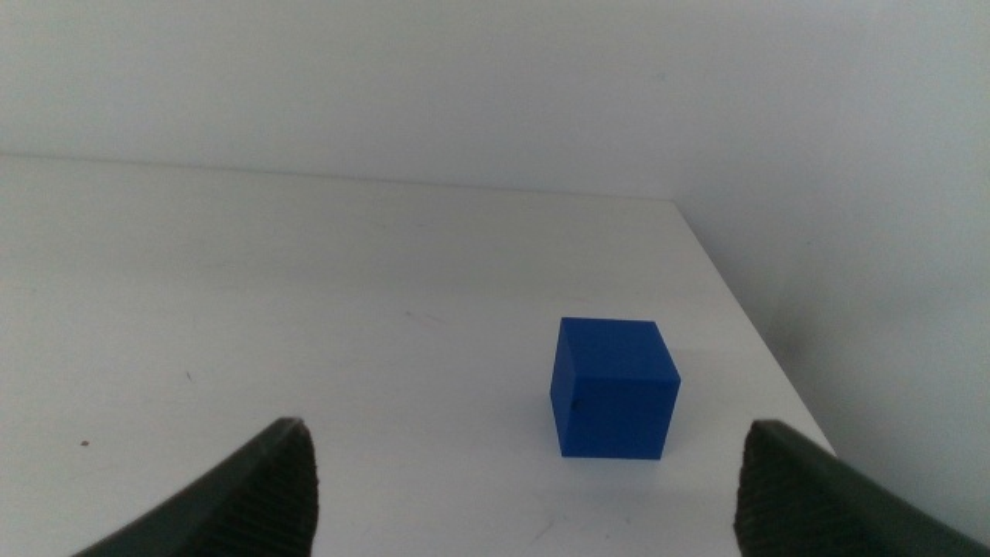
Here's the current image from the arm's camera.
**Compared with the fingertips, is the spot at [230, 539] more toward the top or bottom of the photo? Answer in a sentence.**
The spot at [230, 539] is closer to the bottom edge than the fingertips.

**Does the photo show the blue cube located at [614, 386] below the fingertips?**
No.

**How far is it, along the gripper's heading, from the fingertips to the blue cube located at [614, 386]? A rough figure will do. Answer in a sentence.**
Along the gripper's pointing direction, the blue cube located at [614, 386] lies ahead of the fingertips by 19 centimeters.

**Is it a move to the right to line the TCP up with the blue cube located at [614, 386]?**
Yes.

